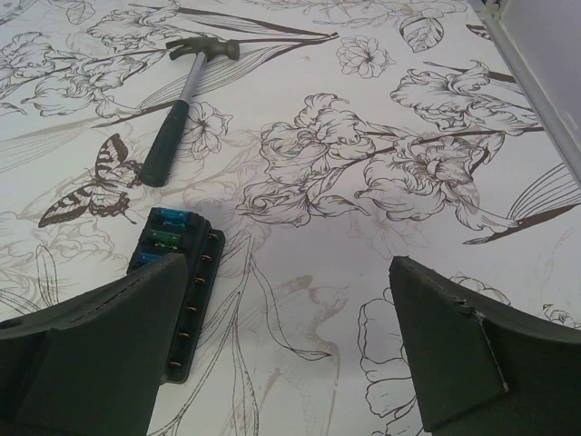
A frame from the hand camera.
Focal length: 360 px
What depth does the camera see the point at column 139, row 302 at in centimeters?
Answer: 10.3 cm
Depth-wise, how much farther is the point at column 175, row 345 than the point at column 408, row 351 in centimeters?
Answer: 6.6 cm
Tell me how far it is between the point at column 201, row 114 and the point at column 408, row 351. Give it in centimeters.
Answer: 24.9 cm
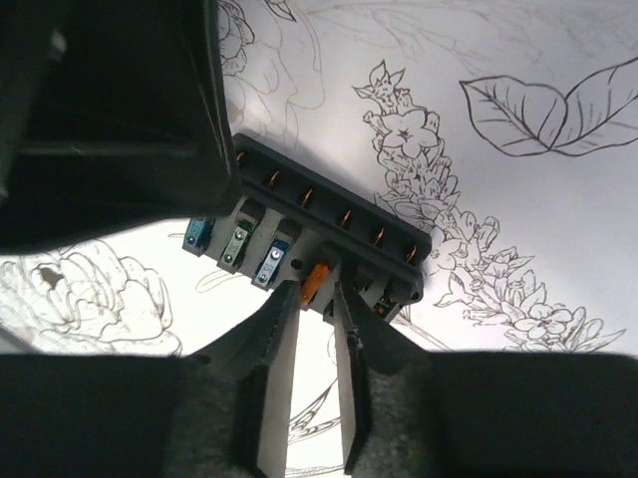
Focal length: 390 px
What depth does the camera see the point at column 392, row 390 at in centimeters?
Answer: 4.3 cm
Tell me how far it is between the point at column 305, row 235 and the point at column 463, row 185. Give it in centimeters.
Answer: 6.5 cm
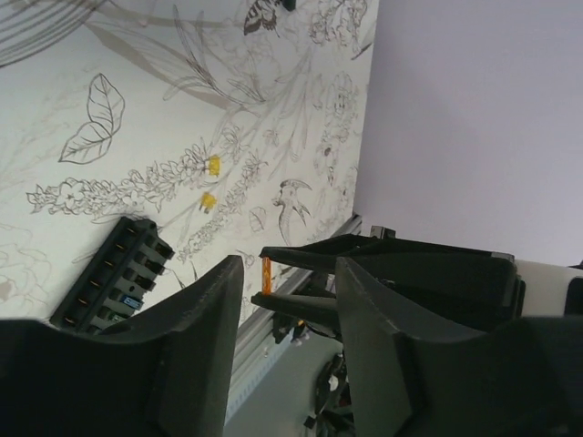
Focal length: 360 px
What depth does the camera see the point at column 79, row 202 at in centimeters?
Answer: 25.6 cm
Tell me how far it is between the point at column 79, row 202 and the point at column 475, row 221. Give it in centimeters.
Answer: 71.7 cm
